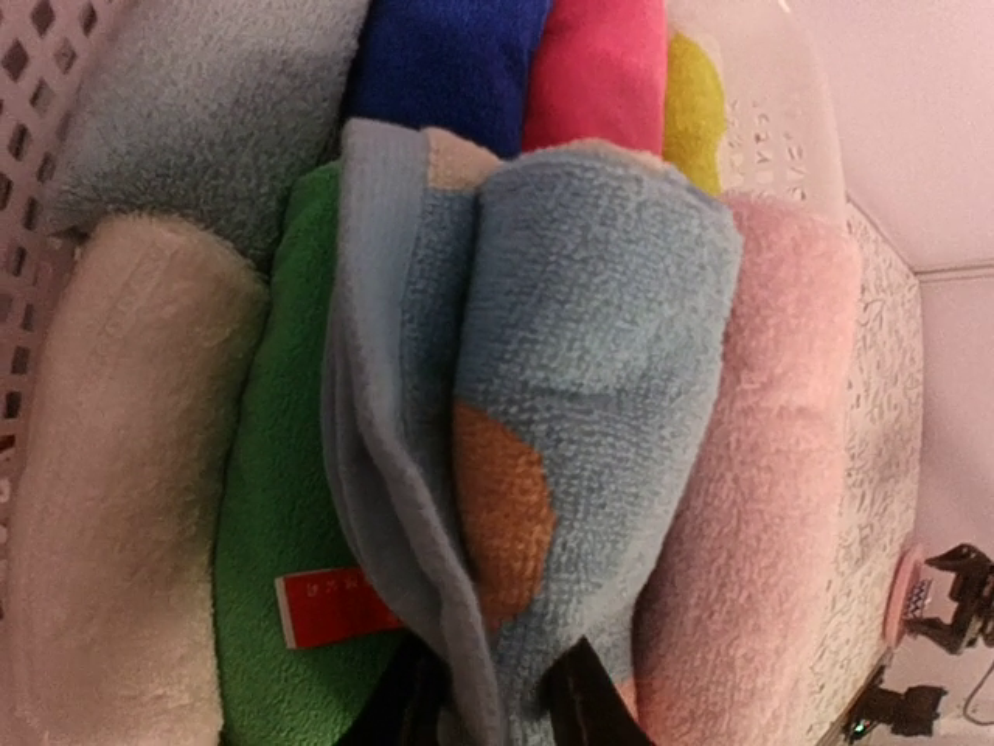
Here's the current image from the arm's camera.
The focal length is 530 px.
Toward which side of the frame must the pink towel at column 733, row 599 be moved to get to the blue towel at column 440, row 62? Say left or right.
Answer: left
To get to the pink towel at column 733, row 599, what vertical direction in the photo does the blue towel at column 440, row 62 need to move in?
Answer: down
